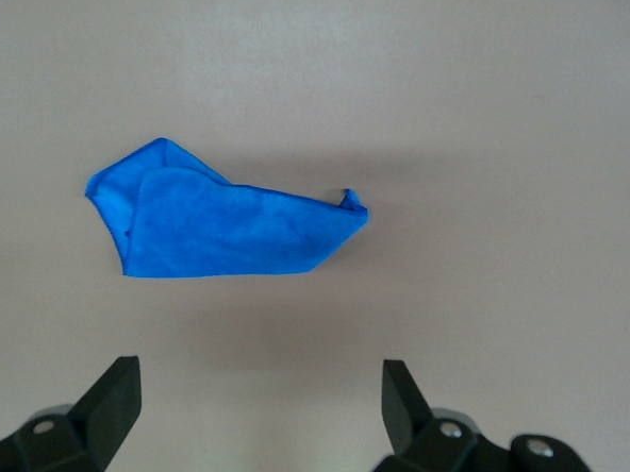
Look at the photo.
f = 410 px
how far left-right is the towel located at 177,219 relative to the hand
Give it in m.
left: 0.112 metres
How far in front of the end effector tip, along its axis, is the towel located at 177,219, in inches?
11.5 inches
